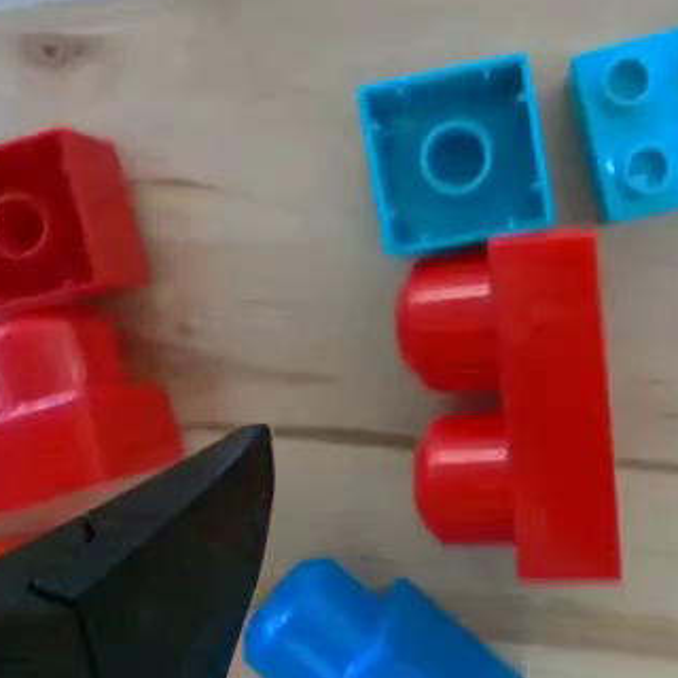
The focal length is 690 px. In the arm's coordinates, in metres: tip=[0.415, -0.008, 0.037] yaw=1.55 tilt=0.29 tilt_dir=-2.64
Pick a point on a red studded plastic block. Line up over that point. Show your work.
Red studded plastic block: pixel (5, 424)
Spot straight below the gripper: (513, 443)
Offset right in the image ~ -0.097 m
Offset up in the image ~ 0.000 m
Image right, in the arm's axes = (cos(yaw), sin(yaw)) = (cos(1.55), sin(1.55)) = (0.021, 1.000)
Image up, in the arm's axes = (-sin(yaw), cos(yaw)) = (-1.000, 0.021)
Move = offset right * image right + offset up * image up = -0.097 * (0.021, 1.000) + 0.000 * (-1.000, 0.021) = (-0.002, -0.097) m
New position = tip + move = (0.415, -0.008) + (-0.002, -0.097) = (0.413, -0.105) m
Distance to move = sqrt((-0.002)**2 + (-0.097)**2) = 0.097 m
Lined up before moving (within 0.02 m)? 0.097 >= 0.02, so no
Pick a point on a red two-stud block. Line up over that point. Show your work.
Red two-stud block: pixel (498, 306)
Spot straight below the gripper: (513, 443)
Offset right in the image ~ -0.003 m
Offset up in the image ~ 0.025 m
Image right, in the arm's axes = (cos(yaw), sin(yaw)) = (cos(1.55), sin(1.55)) = (0.021, 1.000)
Image up, in the arm's axes = (-sin(yaw), cos(yaw)) = (-1.000, 0.021)
Move = offset right * image right + offset up * image up = -0.003 * (0.021, 1.000) + 0.025 * (-1.000, 0.021) = (-0.025, -0.002) m
New position = tip + move = (0.415, -0.008) + (-0.025, -0.002) = (0.390, -0.010) m
Distance to move = sqrt((-0.025)**2 + (-0.002)**2) = 0.025 m
Lined up before moving (within 0.02 m)? 0.025 >= 0.02, so no
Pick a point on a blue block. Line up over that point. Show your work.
Blue block: pixel (668, 102)
Spot straight below the gripper: (513, 443)
Offset right in the image ~ 0.027 m
Offset up in the image ~ 0.062 m
Image right, in the arm's axes = (cos(yaw), sin(yaw)) = (cos(1.55), sin(1.55)) = (0.021, 1.000)
Image up, in the arm's axes = (-sin(yaw), cos(yaw)) = (-1.000, 0.021)
Move = offset right * image right + offset up * image up = 0.027 * (0.021, 1.000) + 0.062 * (-1.000, 0.021) = (-0.061, 0.028) m
New position = tip + move = (0.415, -0.008) + (-0.061, 0.028) = (0.354, 0.020) m
Distance to move = sqrt((-0.061)**2 + 0.028**2) = 0.067 m
Lined up before moving (within 0.02 m)? 0.067 >= 0.02, so no
